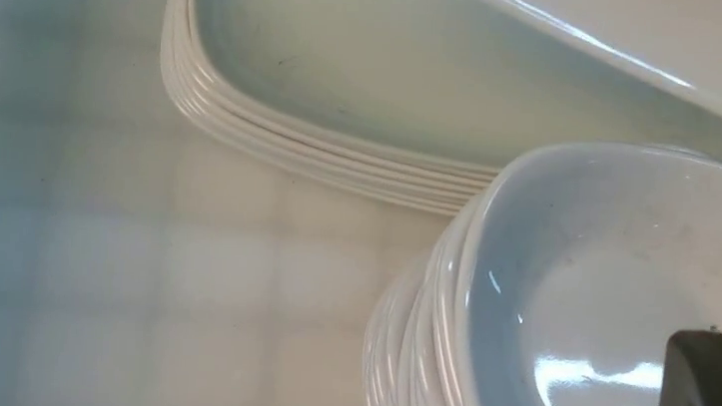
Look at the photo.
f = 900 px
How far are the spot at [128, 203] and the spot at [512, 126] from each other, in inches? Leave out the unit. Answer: 6
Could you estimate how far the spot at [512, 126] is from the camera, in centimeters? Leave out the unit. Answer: 36
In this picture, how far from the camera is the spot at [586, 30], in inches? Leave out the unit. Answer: 12
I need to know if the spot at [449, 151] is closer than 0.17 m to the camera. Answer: no
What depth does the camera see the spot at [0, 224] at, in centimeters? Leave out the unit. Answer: 36
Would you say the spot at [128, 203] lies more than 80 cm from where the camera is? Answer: no
